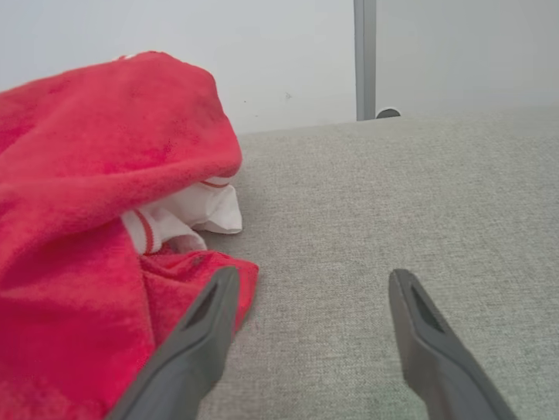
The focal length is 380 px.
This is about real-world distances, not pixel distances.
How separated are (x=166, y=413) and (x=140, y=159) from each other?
10.0 centimetres

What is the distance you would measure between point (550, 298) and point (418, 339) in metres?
0.121

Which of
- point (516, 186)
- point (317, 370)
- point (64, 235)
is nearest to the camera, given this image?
point (64, 235)

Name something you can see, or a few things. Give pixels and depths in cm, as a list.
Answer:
- pale wall (47,12): 50.5 cm

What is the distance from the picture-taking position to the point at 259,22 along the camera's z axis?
1.613 ft

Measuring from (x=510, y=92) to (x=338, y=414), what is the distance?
59.3 cm

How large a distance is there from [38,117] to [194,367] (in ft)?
0.410

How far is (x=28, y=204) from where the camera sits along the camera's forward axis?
0.106 metres

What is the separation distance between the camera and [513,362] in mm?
139

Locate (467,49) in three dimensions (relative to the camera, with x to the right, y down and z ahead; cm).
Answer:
(27.1, -23.2, 52.8)

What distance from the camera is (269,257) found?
20.6 centimetres

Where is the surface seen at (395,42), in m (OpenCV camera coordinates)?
(0.165, -0.238, 0.530)

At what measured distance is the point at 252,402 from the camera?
0.485 feet

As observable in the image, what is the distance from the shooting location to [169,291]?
13.0cm

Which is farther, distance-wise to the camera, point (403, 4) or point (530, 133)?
point (403, 4)

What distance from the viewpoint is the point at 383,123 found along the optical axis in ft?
1.051

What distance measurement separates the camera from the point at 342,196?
0.240 m

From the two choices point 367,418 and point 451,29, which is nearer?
point 367,418
